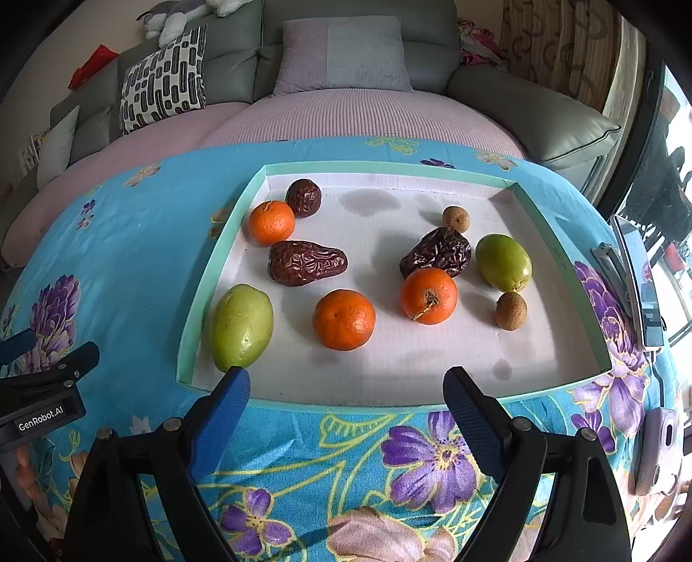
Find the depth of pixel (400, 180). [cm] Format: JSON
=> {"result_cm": 25.7}
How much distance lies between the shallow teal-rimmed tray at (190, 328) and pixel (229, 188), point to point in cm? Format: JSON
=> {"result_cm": 20.8}
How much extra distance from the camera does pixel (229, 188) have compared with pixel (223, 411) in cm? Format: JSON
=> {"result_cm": 19.6}
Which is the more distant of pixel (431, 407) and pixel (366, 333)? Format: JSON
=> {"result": "pixel (366, 333)"}
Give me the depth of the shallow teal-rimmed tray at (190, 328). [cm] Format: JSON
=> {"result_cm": 14.0}
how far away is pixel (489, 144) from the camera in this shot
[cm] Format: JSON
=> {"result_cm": 40.3}
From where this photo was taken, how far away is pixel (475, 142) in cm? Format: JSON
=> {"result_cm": 40.0}
